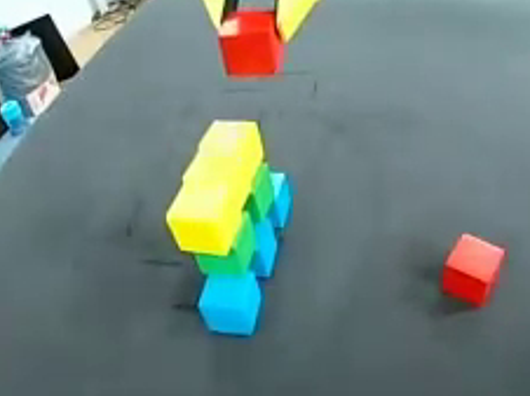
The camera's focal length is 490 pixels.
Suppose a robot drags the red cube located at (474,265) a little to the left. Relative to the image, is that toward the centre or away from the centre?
toward the centre

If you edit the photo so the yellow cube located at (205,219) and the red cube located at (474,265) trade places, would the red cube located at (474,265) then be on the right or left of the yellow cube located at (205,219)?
left

